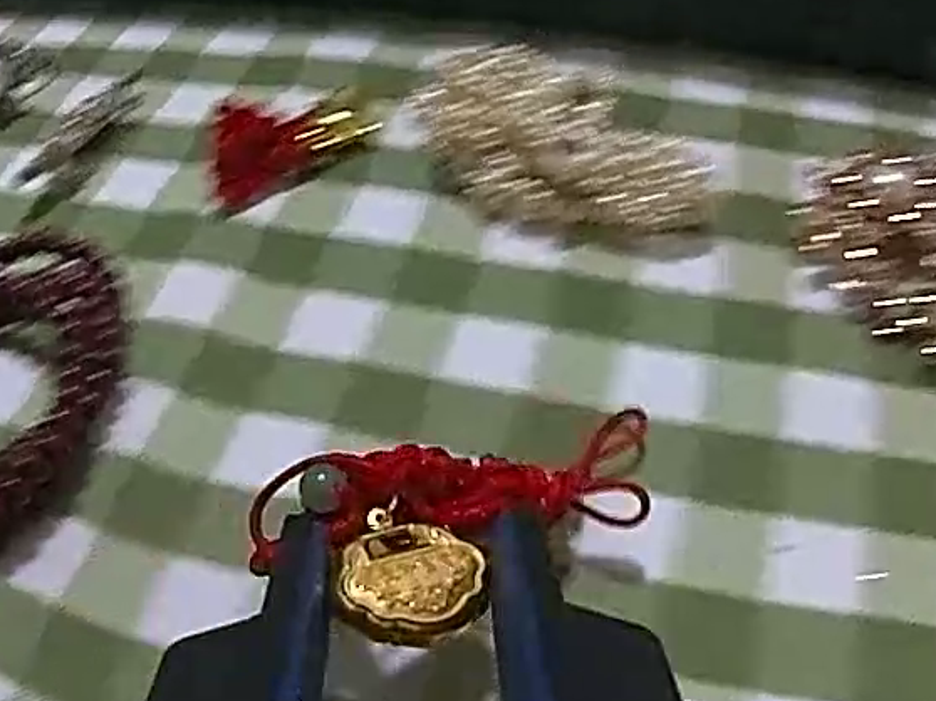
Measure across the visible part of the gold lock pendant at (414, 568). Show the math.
Physical size ≈ 1.5 cm
Opposite edges: (391, 645), (428, 523)
Apparent size = √((428 − 391)² + (645 − 523)²) = 127 px
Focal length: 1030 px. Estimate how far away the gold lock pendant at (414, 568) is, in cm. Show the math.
Distance = focal length × physical size / apparent size = 1030 × 1.5 / 127 = 12.2 cm
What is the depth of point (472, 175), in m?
0.196
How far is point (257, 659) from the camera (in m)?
0.088
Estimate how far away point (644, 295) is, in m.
0.177
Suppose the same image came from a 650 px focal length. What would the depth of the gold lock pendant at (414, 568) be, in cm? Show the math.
Distance = focal length × physical size / apparent size = 650 × 1.5 / 127 = 7.7 cm
